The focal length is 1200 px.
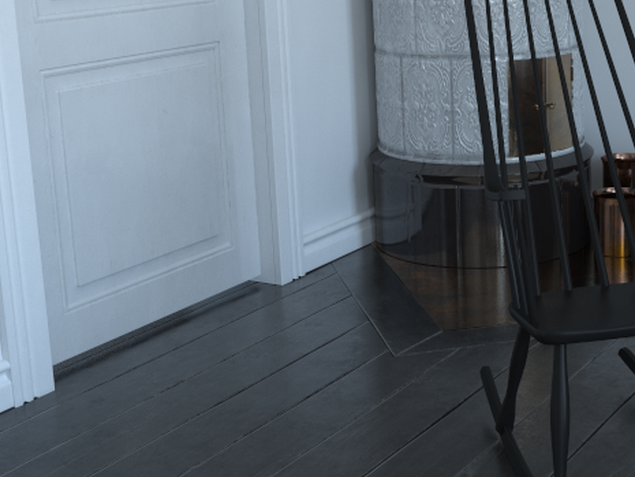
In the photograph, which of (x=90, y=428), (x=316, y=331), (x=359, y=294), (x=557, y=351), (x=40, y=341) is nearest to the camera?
(x=557, y=351)

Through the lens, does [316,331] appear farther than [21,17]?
Yes

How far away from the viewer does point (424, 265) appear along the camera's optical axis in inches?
154

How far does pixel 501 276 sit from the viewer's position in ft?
12.3

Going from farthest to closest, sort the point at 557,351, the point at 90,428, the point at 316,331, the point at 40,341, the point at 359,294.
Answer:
the point at 359,294
the point at 316,331
the point at 40,341
the point at 90,428
the point at 557,351

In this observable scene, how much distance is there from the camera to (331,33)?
3912 mm

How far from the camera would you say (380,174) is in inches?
158

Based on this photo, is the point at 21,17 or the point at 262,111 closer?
the point at 21,17

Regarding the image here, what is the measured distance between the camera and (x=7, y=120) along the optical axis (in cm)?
286

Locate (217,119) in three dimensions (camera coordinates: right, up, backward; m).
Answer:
(-0.29, 0.35, -3.60)

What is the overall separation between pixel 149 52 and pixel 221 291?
78cm

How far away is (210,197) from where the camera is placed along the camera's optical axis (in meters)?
3.60

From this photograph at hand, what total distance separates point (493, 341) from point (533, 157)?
816 mm

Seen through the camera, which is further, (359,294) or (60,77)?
(359,294)

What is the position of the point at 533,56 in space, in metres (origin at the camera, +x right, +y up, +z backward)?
(0.48, 0.41, -2.65)

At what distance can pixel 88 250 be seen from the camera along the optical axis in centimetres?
322

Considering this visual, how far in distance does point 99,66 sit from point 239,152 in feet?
2.06

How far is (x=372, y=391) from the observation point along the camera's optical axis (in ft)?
9.59

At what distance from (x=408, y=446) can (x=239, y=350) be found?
77 centimetres

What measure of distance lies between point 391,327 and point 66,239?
90 centimetres

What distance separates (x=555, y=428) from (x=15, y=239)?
1414mm

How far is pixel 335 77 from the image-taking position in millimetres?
3958

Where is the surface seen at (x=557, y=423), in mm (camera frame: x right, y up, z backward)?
(429, -329, -2134)
